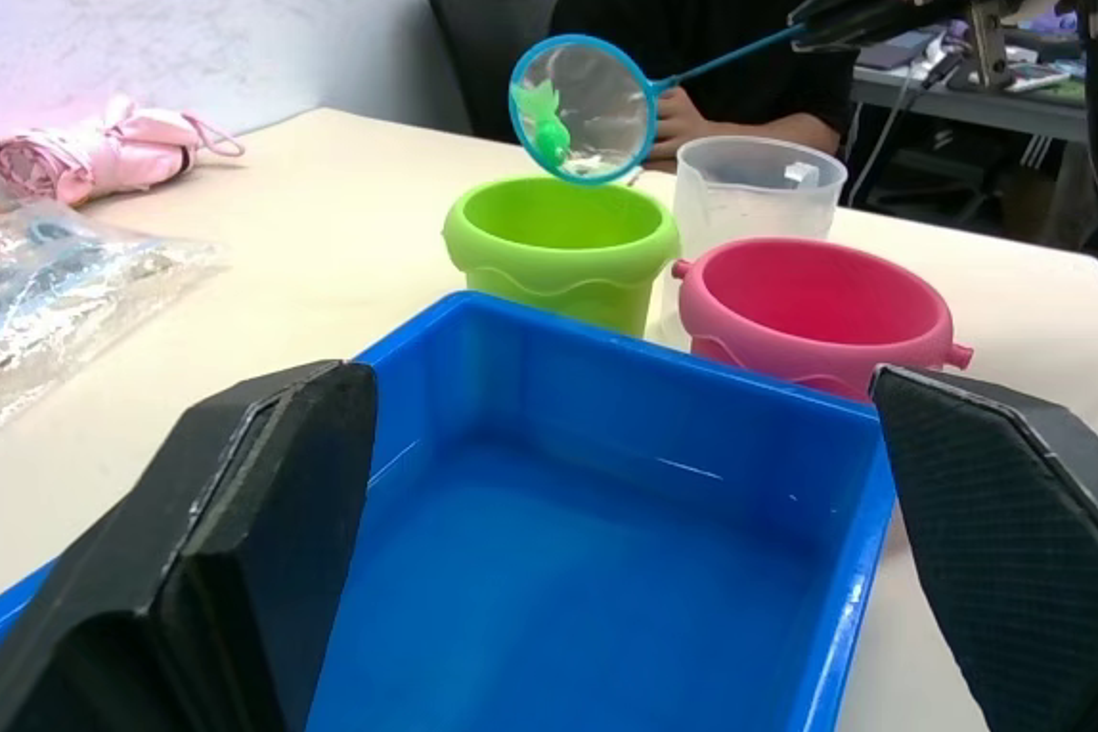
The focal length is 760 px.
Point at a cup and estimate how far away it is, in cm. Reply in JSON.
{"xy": [578, 253], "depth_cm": 35.1}
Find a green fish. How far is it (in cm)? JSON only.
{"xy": [536, 102], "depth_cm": 37.2}
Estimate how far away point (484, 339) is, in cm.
31.9
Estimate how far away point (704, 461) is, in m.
0.302
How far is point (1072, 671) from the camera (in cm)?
6.3
